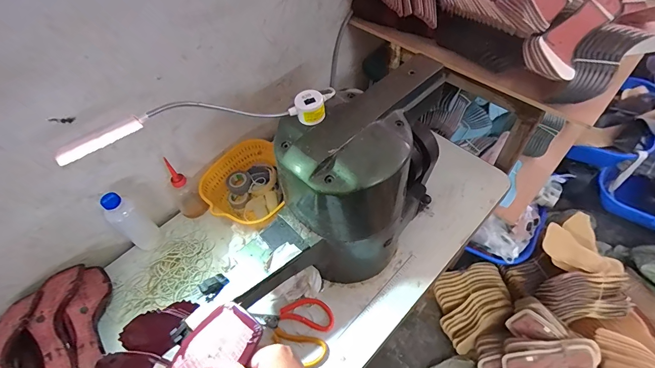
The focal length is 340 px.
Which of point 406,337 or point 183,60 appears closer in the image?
point 183,60

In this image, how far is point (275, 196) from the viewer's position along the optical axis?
31.95 inches

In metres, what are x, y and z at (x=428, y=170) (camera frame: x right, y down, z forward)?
(0.197, -0.027, 0.661)

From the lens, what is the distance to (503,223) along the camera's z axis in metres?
1.30

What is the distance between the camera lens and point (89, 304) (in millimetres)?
640

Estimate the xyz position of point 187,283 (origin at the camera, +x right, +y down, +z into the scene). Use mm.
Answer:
(-293, 209, 706)

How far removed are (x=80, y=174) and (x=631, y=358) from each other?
1.59 metres

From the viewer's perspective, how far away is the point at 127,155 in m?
0.68

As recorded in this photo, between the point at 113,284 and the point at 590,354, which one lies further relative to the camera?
the point at 590,354

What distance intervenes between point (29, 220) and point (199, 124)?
0.35 m

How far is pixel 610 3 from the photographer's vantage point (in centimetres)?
64.6

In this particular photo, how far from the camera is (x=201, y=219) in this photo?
2.603ft

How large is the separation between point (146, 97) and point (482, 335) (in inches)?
51.14

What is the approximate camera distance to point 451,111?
0.95m

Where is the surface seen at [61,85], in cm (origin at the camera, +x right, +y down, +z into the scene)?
(-40.2, -14.8, 51.1)

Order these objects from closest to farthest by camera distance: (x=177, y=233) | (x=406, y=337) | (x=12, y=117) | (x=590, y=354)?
(x=12, y=117), (x=177, y=233), (x=590, y=354), (x=406, y=337)

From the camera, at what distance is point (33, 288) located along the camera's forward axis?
2.177 ft

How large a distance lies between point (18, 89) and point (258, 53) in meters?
0.42

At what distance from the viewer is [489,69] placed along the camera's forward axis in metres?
0.72

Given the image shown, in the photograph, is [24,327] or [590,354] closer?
[24,327]

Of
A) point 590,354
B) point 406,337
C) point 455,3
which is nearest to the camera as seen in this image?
point 455,3

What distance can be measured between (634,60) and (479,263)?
0.90 metres

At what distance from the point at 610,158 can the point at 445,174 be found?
1087 millimetres
